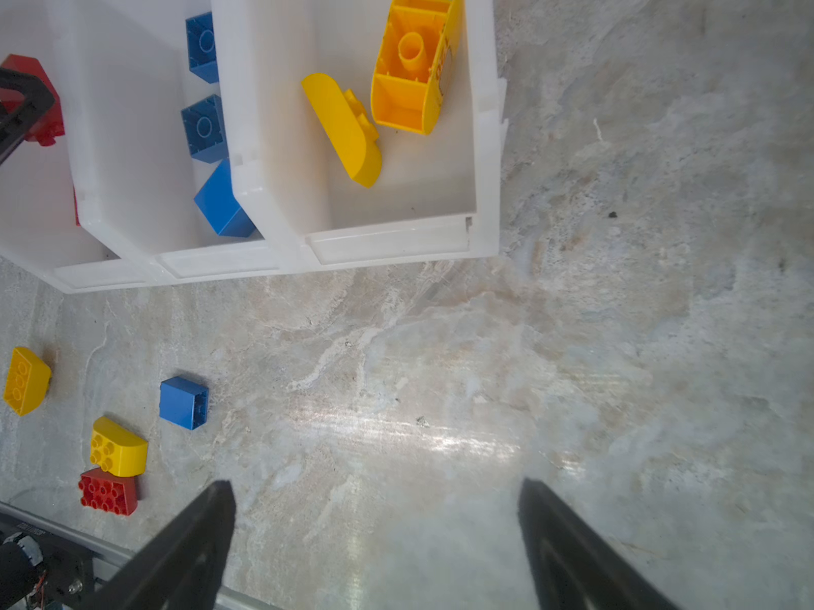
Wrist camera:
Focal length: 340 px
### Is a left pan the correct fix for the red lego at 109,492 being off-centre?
yes

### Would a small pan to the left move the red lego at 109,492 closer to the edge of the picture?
no

